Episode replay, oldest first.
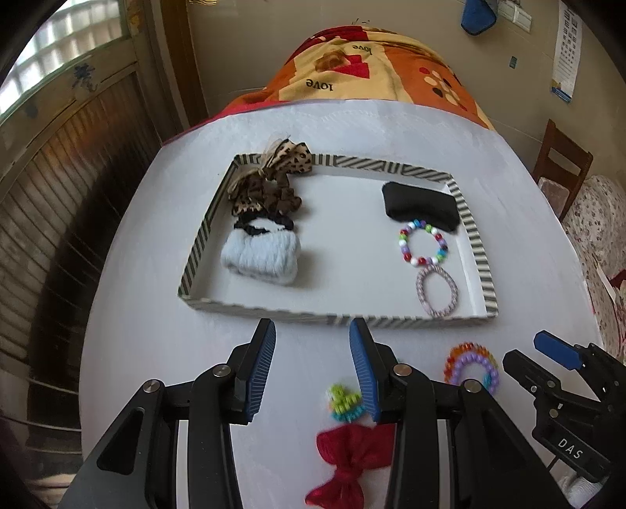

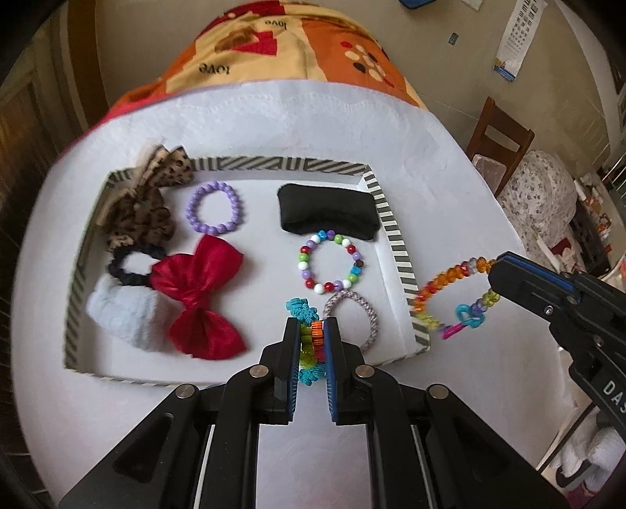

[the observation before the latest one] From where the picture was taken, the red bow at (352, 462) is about 15 centimeters away.
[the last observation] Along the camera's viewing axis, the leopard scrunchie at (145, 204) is 21 centimeters out.
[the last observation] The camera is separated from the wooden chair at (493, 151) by 71 centimeters.
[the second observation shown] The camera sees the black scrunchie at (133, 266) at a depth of 19 centimeters.
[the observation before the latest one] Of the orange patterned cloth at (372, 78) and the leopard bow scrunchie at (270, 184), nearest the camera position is the leopard bow scrunchie.
